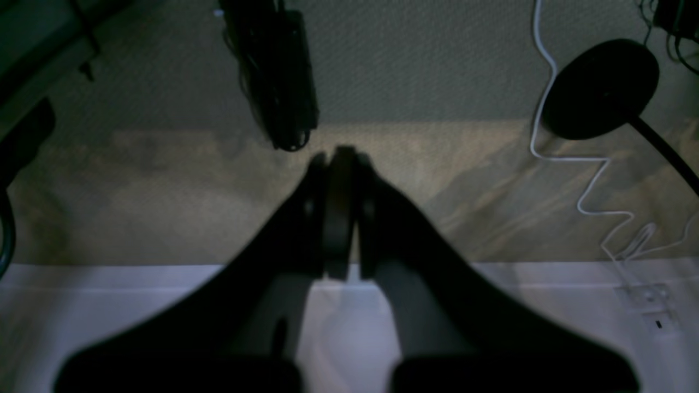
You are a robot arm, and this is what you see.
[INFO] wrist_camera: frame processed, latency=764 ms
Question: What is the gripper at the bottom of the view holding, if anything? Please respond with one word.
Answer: Nothing

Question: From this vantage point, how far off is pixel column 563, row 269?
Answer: About 112.5 centimeters

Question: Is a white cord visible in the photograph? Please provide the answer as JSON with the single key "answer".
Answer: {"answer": "yes"}

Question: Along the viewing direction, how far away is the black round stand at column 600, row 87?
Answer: About 58.0 centimeters

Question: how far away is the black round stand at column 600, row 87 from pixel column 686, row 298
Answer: About 103.5 centimeters

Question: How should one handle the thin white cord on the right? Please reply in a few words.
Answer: Lift gently, avoiding snags.

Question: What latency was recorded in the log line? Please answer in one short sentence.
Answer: The recorded latency was 764 ms.

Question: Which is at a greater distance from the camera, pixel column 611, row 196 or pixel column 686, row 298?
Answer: Pixel column 686, row 298

